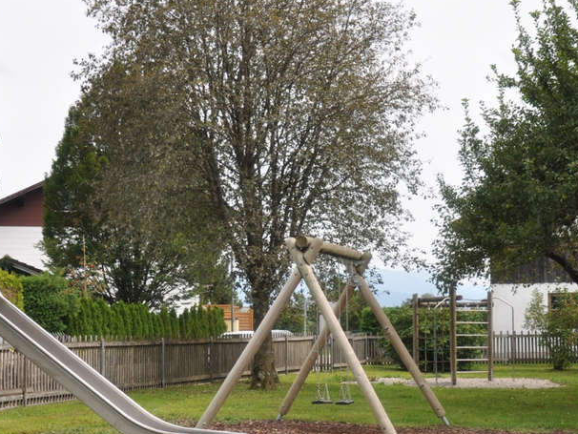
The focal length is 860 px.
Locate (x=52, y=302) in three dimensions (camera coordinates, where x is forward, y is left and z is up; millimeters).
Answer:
(21128, 5803, -2111)

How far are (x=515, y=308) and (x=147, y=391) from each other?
21.5 m

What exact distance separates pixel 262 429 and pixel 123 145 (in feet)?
30.4

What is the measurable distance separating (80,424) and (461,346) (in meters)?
15.4

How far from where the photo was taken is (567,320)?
1220 inches

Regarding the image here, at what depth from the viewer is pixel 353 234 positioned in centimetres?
2035

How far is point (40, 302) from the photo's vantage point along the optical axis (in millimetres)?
21160

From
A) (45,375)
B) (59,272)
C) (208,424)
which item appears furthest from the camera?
(59,272)

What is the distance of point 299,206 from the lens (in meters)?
20.4

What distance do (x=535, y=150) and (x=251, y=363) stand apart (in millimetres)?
11724

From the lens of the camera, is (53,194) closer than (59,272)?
No

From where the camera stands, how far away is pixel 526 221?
15427mm

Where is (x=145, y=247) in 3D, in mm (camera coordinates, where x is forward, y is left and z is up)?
(20915, 3492, -743)

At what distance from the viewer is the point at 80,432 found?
1204 centimetres

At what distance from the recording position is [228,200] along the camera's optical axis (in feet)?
66.7

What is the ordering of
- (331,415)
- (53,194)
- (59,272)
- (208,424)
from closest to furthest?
1. (208,424)
2. (331,415)
3. (59,272)
4. (53,194)

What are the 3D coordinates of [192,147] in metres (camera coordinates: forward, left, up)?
(19.20, 2.16, 1.55)

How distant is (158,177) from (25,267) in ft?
66.0

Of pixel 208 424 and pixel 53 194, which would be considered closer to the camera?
pixel 208 424

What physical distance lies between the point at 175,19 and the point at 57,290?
741cm

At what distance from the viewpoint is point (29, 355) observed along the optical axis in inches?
304

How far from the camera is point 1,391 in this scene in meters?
16.4

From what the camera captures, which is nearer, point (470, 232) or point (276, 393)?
point (470, 232)
